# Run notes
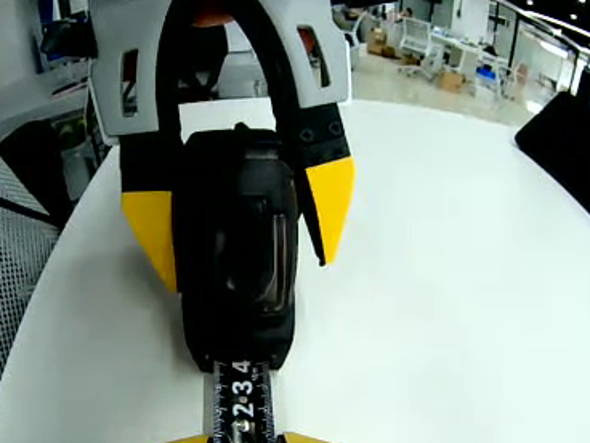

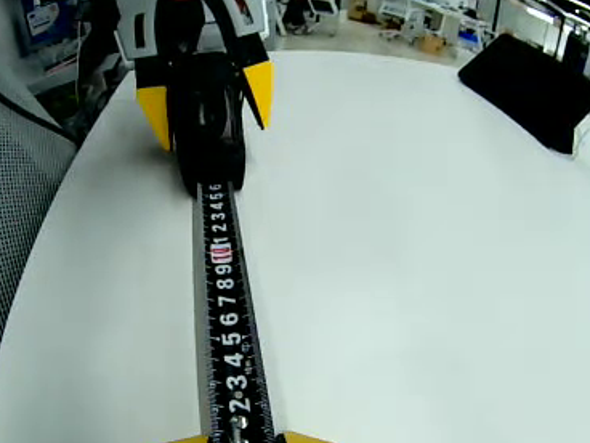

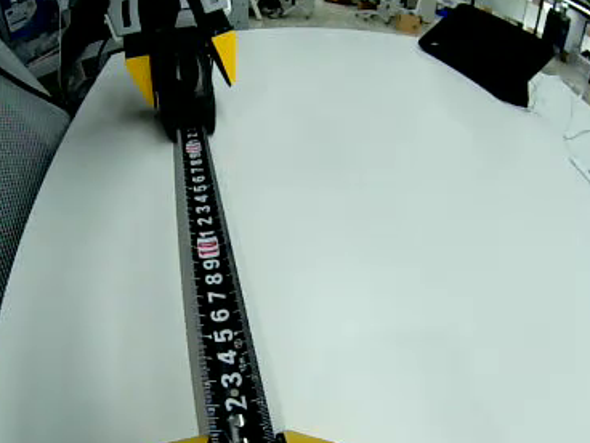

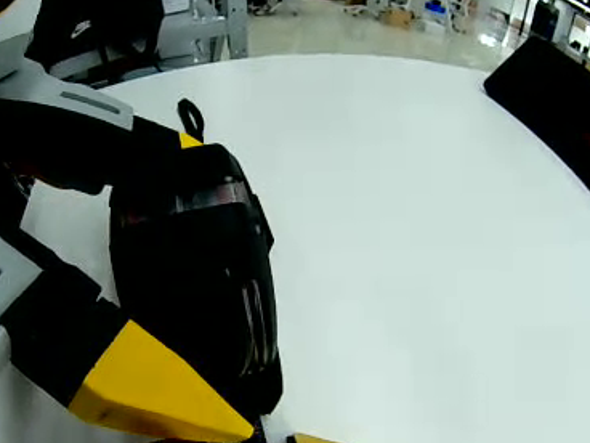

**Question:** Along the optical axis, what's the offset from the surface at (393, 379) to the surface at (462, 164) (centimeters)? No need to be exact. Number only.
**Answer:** 13

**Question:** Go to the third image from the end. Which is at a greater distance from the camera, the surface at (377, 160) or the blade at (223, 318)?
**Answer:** surface at (377, 160)

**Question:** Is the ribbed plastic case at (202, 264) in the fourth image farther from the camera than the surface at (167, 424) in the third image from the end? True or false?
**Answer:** false

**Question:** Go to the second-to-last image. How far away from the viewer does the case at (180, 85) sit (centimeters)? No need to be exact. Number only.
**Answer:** 24

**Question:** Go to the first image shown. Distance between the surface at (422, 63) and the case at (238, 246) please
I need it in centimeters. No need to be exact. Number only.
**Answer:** 437

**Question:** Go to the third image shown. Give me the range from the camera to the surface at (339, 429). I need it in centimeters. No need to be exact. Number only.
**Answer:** 12

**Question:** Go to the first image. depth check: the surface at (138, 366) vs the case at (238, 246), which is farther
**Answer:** surface at (138, 366)

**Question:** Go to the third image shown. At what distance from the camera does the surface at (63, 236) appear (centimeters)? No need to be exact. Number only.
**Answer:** 18

